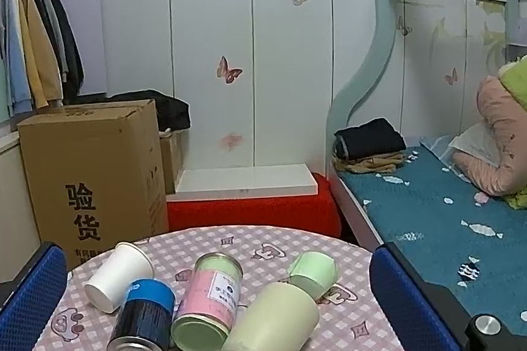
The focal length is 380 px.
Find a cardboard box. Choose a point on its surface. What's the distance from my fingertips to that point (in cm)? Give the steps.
Where the fingertips would meet: at (218, 244), depth ≈ 12.9 cm
Cardboard box: at (174, 141), depth ≈ 170.9 cm
Ahead = object depth − fingertip depth = 170.9 − 12.9 = 158.0 cm
Right of the fingertips ≈ -18.9 cm
Down from the fingertips ≈ -3.4 cm
Distance = √(ahead² + right² + down²) = √(158.0² + (-18.9)² + (-3.4)²) = 159.2 cm
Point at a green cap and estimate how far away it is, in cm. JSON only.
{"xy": [312, 272], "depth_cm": 45.1}
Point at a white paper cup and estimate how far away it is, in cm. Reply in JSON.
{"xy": [126, 264], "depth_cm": 48.2}
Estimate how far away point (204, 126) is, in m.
1.878
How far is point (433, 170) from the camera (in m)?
1.537
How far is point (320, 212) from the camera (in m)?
1.547
